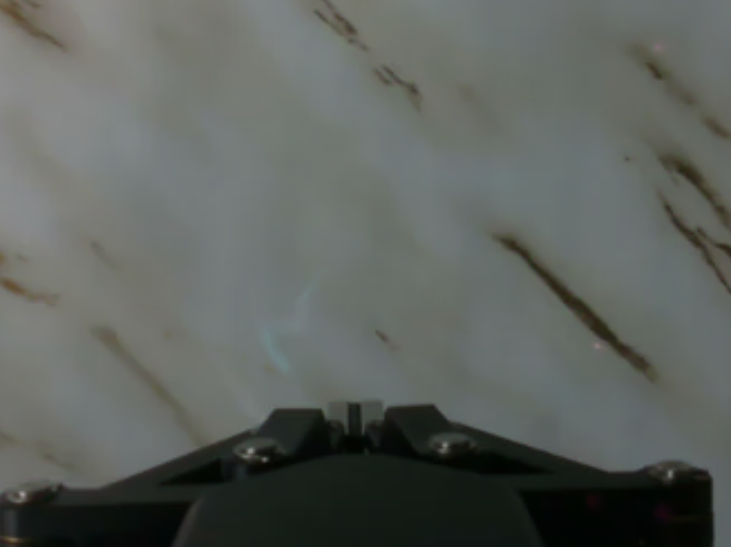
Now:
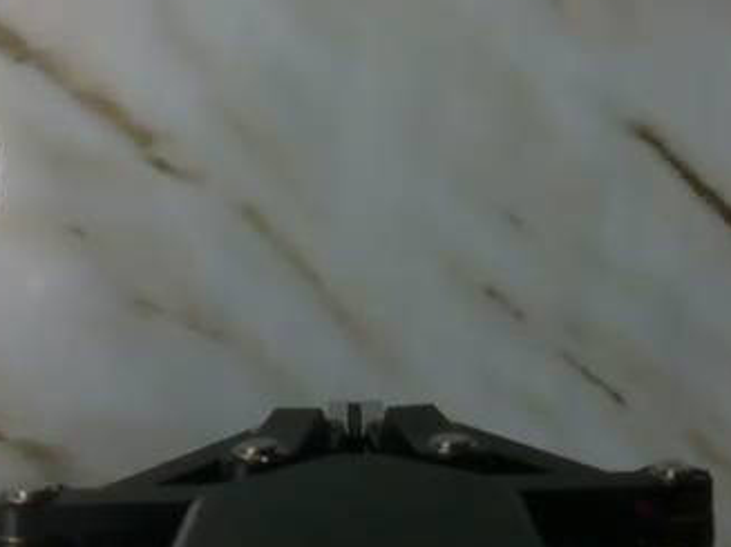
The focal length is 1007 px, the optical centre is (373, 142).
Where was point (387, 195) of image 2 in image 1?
[249, 311]
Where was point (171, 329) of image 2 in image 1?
[23, 456]
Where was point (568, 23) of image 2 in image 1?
[431, 132]
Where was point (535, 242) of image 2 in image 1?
[402, 357]
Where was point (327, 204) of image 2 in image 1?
[186, 321]
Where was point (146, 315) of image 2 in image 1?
out of view
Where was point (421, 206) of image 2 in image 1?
[284, 322]
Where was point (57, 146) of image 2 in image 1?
out of view
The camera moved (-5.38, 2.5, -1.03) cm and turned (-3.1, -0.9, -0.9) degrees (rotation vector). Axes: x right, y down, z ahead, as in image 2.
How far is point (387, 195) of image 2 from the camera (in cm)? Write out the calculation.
In image 1: (249, 311)
Lens distortion: small
Corrected for the turn = (249, 311) rotated by (3.1, 0.9, 0.9) degrees = (264, 253)
Shift in x = 264 - 387 = -123 px
Pixels from centre = 264 - 373 = -109 px
Depth = (focal length * move right - pixels from centre * move ahead) / shift = (1007 * (-5.38) - (-109) * (-1.03)) / (-123) = (-5417.66 - 112.27) / (-123) = -5529.93 / (-123) = 45.0 cm
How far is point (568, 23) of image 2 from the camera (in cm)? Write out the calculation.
In image 1: (431, 132)
Lens distortion: small
Corrected for the turn = (431, 132) rotated by (3.1, 0.9, 0.9) degrees = (448, 78)
Shift in x = 448 - 568 = -120 px
Pixels from centre = 448 - 373 = 75 px
Depth = (focal length * move right - pixels from centre * move ahead) / shift = (1007 * (-5.38) - 75 * (-1.03)) / (-120) = (-5417.66 - (-77.25)) / (-120) = -5340.41 / (-120) = 44.5 cm
